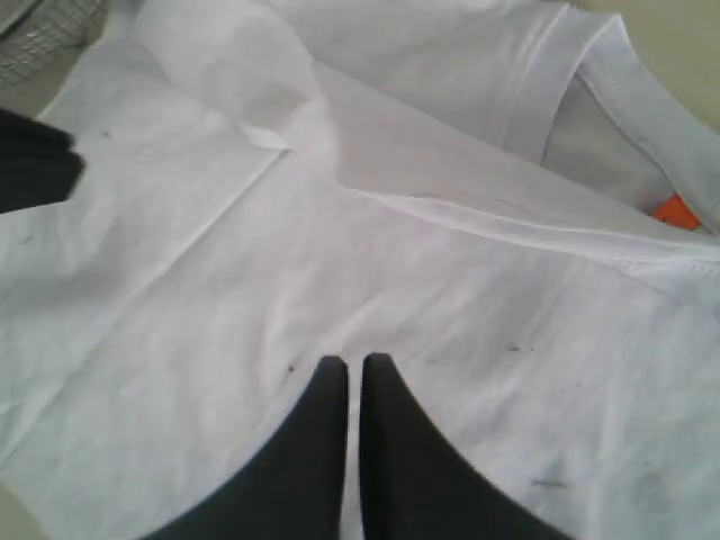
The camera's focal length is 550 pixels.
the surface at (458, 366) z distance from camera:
8.3 inches.
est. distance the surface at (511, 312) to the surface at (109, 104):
7.4 inches.
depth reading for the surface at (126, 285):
9.2 inches.
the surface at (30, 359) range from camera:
9.4 inches.
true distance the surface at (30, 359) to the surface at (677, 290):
10.2 inches.
